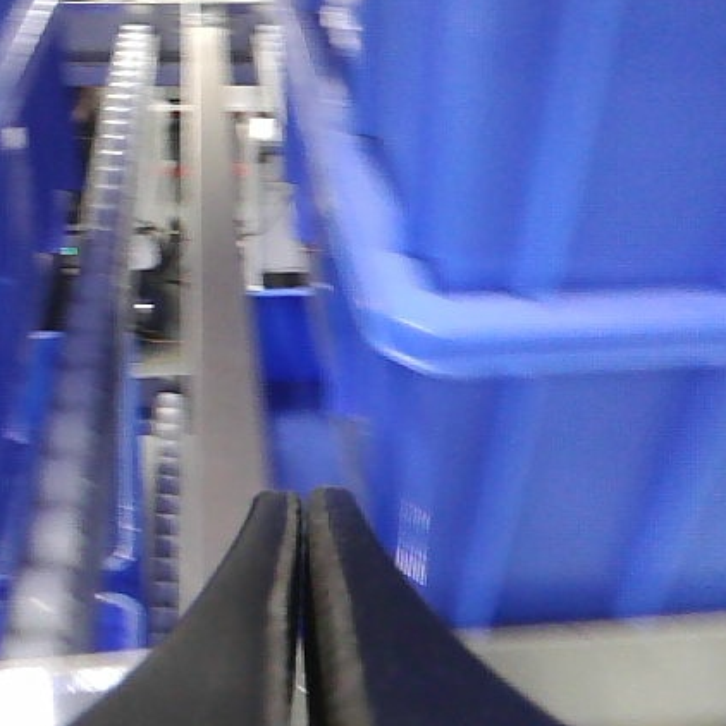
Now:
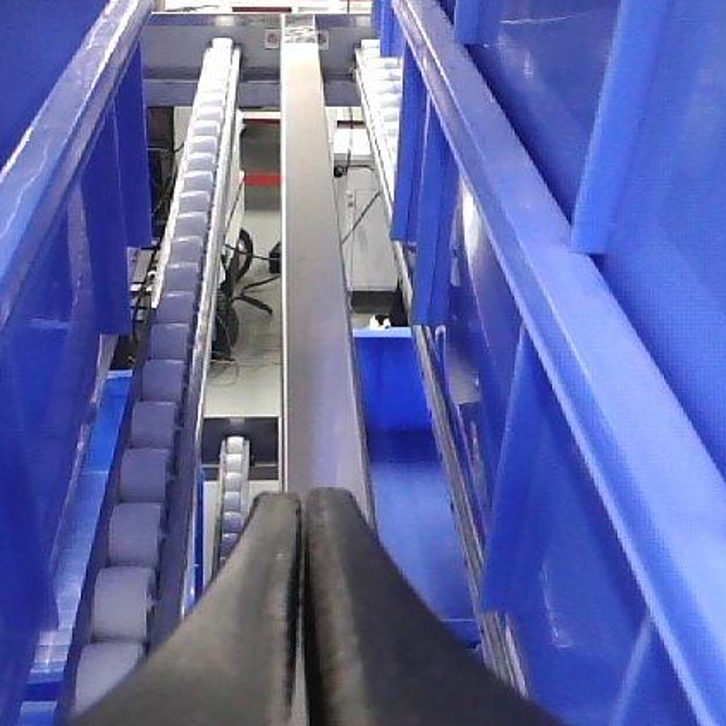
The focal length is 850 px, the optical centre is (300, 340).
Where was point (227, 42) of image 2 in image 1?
[142, 27]
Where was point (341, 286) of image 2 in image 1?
[235, 214]
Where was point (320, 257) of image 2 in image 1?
[218, 193]
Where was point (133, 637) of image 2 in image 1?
[72, 452]
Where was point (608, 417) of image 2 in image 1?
[343, 207]
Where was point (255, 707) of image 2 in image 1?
on the gripper
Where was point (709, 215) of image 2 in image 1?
[399, 90]
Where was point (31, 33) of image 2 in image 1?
out of view
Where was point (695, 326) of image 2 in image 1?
[396, 156]
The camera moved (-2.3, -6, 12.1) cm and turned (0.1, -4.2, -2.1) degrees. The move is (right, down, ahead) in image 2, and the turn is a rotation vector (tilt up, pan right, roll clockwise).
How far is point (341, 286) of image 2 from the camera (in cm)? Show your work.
Match in image 1: (235, 214)
Lens distortion: small
Corrected for the turn = (235, 214) rotated by (-0.1, 4.2, 2.1) degrees = (302, 215)
Parallax in y = 215 − 286 = -71 px
Pixels from centre = 215 − 340 = -125 px
Depth = (focal length × move down − pixels from centre × move ahead) / parallax = (850 × (-6) − (-125) × 12.1) / (-71) = (-5100 − (-1512.5)) / (-71) = -3587.5 / (-71) = 50.5 cm
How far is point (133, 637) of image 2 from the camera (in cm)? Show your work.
Match in image 1: (72, 452)
Lens distortion: small
Corrected for the turn = (72, 452) rotated by (-0.1, 4.2, 2.1) degrees = (134, 444)
Parallax in y = 444 − 637 = -193 px
Pixels from centre = 444 − 340 = 104 px
Depth = (focal length × move down − pixels from centre × move ahead) / parallax = (850 × (-6) − 104 × 12.1) / (-193) = (-5100 − 1258.4) / (-193) = -6358.4 / (-193) = 32.9 cm
